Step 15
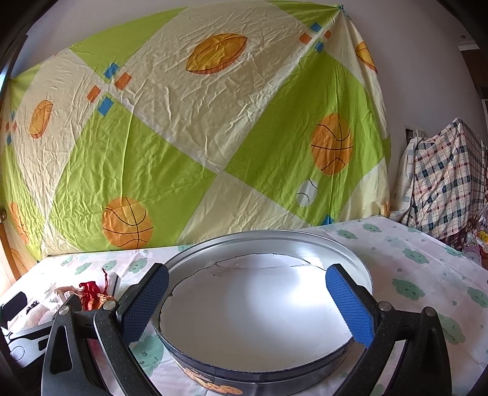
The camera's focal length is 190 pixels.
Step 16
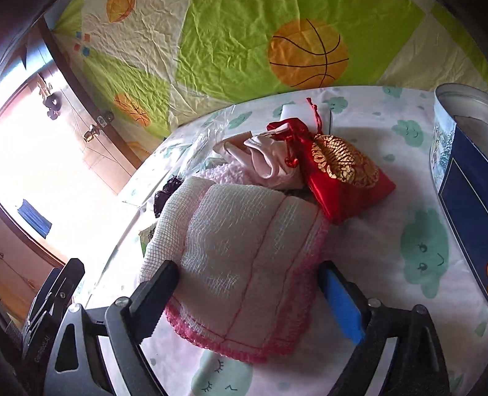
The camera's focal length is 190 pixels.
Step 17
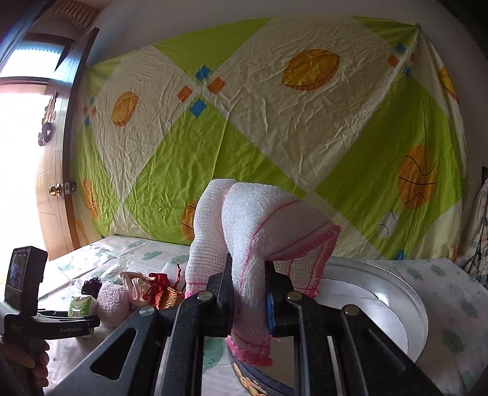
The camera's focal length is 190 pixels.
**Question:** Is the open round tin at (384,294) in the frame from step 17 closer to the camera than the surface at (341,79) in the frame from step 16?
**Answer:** Yes.

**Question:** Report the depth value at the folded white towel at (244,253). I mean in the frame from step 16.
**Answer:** Approximately 4 inches.

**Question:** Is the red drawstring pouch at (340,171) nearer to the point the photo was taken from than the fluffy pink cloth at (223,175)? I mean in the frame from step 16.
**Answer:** Yes.

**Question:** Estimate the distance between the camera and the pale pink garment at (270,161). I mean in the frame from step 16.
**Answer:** Approximately 5 inches.

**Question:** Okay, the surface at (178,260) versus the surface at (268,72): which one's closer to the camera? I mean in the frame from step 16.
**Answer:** The surface at (178,260).

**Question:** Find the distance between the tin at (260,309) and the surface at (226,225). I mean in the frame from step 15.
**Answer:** Approximately 10 inches.

